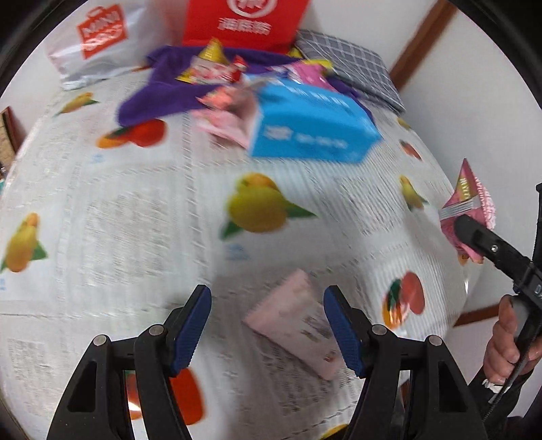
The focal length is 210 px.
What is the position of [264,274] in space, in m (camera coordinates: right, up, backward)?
(-0.002, -0.028, -0.148)

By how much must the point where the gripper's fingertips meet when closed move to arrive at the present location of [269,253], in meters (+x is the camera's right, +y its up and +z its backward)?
(0.002, 0.021, -0.026)

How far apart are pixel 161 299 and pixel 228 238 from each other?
6.6cm

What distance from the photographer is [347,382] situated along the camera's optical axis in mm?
128

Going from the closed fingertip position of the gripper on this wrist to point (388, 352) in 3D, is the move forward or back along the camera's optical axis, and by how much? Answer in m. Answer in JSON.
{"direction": "back", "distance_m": 0.073}

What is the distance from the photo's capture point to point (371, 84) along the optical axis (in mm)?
359

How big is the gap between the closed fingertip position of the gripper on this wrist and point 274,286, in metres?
0.018

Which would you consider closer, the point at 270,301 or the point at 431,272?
the point at 270,301

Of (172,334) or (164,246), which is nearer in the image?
(172,334)

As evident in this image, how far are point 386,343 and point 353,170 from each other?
0.225 m

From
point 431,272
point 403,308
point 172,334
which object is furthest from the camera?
point 431,272

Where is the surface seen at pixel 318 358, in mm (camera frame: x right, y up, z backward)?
(37, -89, -129)

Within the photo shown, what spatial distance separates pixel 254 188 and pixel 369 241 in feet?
0.406

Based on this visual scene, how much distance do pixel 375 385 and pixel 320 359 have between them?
0.095 m

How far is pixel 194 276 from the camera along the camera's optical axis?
0.135 m

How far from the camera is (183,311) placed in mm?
87

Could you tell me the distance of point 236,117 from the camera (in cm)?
17.6

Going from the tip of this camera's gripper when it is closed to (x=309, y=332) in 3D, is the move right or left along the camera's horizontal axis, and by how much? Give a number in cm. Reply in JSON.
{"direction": "right", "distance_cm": 3.0}

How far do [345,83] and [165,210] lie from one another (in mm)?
432

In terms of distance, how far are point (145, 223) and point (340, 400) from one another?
208 mm

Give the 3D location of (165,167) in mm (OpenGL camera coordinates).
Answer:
(-93, 62, -168)

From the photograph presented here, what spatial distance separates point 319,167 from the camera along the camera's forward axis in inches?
8.66

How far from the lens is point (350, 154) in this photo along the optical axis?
227 mm

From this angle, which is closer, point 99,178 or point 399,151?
point 99,178

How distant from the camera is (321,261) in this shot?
0.546 feet

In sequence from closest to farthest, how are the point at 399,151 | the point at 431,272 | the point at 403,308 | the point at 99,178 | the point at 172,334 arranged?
the point at 172,334, the point at 99,178, the point at 403,308, the point at 431,272, the point at 399,151

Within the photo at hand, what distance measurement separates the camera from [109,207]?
13.6 centimetres
